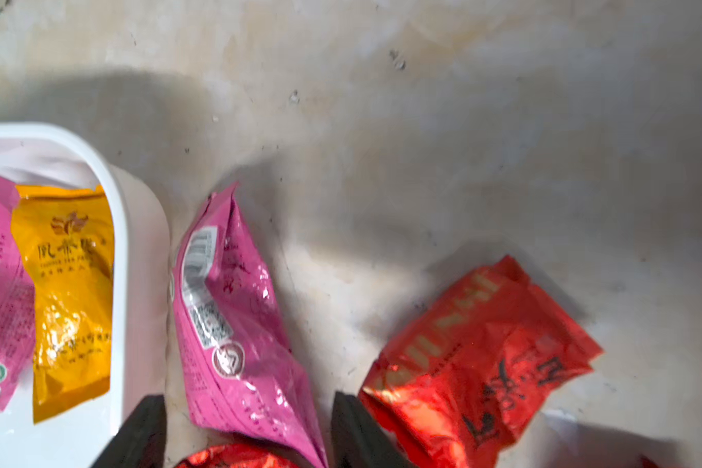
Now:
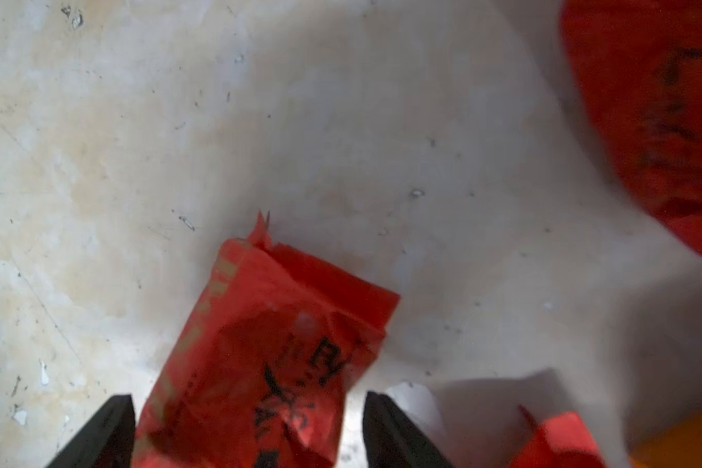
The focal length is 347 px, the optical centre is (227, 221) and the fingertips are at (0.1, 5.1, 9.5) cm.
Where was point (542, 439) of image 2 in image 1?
out of view
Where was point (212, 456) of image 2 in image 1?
[458, 402]
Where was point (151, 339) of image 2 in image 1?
[366, 307]
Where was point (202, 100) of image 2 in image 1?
[479, 161]
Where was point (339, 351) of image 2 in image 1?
[561, 368]
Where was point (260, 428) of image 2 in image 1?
[485, 397]
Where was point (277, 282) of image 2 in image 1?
[531, 308]
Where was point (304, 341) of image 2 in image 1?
[541, 353]
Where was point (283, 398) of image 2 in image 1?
[505, 384]
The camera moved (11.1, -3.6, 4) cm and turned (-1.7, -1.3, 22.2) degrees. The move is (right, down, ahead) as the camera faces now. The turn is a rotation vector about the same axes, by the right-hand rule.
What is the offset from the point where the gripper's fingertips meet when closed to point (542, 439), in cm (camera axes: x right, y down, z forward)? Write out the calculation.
Same point in image 1: out of view, so can't triangulate
Depth ≈ 9.3 cm
Right of the camera ≈ 8.5 cm
Down from the camera ≈ 5.5 cm
From the fingertips = (right, down, depth) - fingertips = (8.5, 5.5, 9.3) - (0.1, 5.1, 9.5) = (8.4, 0.4, -0.2) cm
Between the fingers? no
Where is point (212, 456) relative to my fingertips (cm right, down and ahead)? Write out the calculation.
Same point in image 1: (458, 402)
Lens distortion: small
Corrected for the turn = (458, 402) rotated by (1.7, 1.3, -22.2) degrees = (517, 290)
Shift in x = 517 - 212 = 305 px
Pixels from centre = 517 - 227 = 290 px
Depth = (focal length × move right - pixels from centre × move ahead) / shift = (347 × 11.1 - 290 × 4) / 305 = (3851.7 - 1160) / 305 = 2691.7 / 305 = 8.8 cm
Right of the camera ≈ -0.4 cm
Down from the camera ≈ 5.6 cm
From the fingertips = (right, down, depth) - fingertips = (-0.4, 5.6, 8.8) - (0.1, 5.1, 9.5) = (-0.5, 0.5, -0.7) cm
Between the fingers? yes
